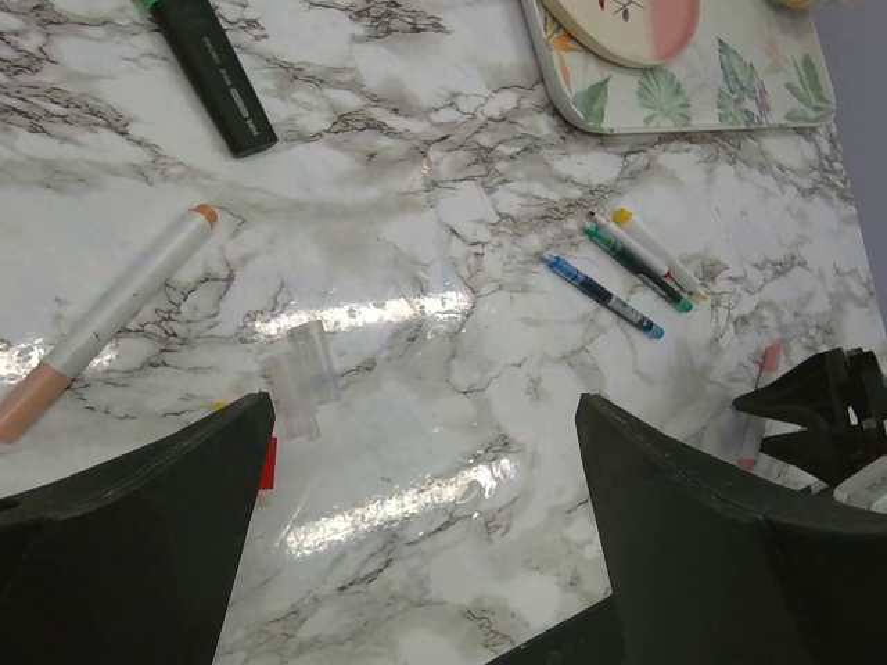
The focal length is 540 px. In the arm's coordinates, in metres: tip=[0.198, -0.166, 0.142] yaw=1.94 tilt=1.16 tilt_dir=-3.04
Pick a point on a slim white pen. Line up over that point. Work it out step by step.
Slim white pen: at (22, 408)
Where the gripper would land: (293, 426)
Gap right in the picture ≈ -0.103 m
Gap up in the picture ≈ 0.005 m
Picture right, in the arm's axes = (cos(yaw), sin(yaw)) = (cos(1.94), sin(1.94)) = (-0.361, 0.933)
Picture up, in the arm's axes = (-sin(yaw), cos(yaw)) = (-0.933, -0.361)
Move = gap right × picture right + gap up × picture up = -0.103 × (-0.361, 0.933) + 0.005 × (-0.933, -0.361) = (0.033, -0.098) m
Target = tip + move = (0.198, -0.166) + (0.033, -0.098) = (0.231, -0.264) m
Length of the move = √(0.033² + (-0.098)²) = 0.103 m
Lined up before moving (within 0.02 m)? 0.103 ≥ 0.02, so no
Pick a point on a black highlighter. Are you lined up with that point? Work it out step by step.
Black highlighter: at (196, 35)
Where the gripper would land: (293, 426)
Gap right in the picture ≈ -0.059 m
Gap up in the picture ≈ 0.176 m
Picture right, in the arm's axes = (cos(yaw), sin(yaw)) = (cos(1.94), sin(1.94)) = (-0.361, 0.933)
Picture up, in the arm's axes = (-sin(yaw), cos(yaw)) = (-0.933, -0.361)
Move = gap right × picture right + gap up × picture up = -0.059 × (-0.361, 0.933) + 0.176 × (-0.933, -0.361) = (-0.143, -0.119) m
Target = tip + move = (0.198, -0.166) + (-0.143, -0.119) = (0.055, -0.285) m
Length of the move = √((-0.143)² + (-0.119)²) = 0.186 m
Lined up (within 0.02 m)? 0.186 ≥ 0.02, so no
